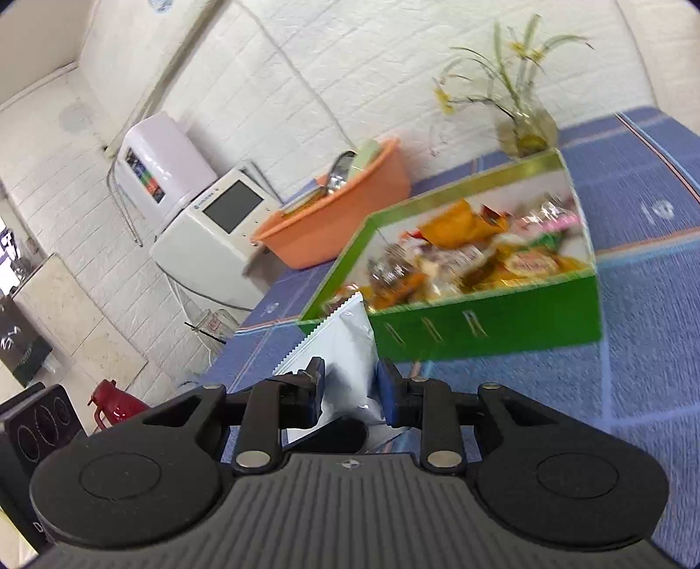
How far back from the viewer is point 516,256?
0.23 meters

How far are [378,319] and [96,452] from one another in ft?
0.76

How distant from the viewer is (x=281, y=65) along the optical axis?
0.60 m

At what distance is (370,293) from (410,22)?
51.5cm

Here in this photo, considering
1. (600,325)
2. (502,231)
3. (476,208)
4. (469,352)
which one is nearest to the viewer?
(600,325)

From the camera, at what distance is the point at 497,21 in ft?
1.26

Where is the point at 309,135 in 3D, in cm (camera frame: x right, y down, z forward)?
(-9.9, -35.2, 71.5)

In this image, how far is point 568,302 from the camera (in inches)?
6.77

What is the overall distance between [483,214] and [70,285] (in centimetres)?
115.8

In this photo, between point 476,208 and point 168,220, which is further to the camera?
point 168,220

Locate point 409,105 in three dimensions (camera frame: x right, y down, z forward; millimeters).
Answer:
(116, -355, 575)

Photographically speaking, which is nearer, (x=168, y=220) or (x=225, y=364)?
(x=225, y=364)

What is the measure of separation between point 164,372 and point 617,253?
1.22 m

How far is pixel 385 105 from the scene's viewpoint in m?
0.59

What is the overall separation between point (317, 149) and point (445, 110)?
34.2 cm

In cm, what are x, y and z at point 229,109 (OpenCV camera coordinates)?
(-32.3, -46.4, 73.4)

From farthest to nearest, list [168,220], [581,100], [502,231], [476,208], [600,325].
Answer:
[168,220], [581,100], [476,208], [502,231], [600,325]

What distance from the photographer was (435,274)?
0.26 meters

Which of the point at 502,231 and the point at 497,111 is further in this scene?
the point at 497,111

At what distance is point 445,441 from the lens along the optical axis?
62mm

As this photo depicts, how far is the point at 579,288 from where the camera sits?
0.16m

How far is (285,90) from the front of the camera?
0.65 m

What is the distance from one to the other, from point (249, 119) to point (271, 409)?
840 mm
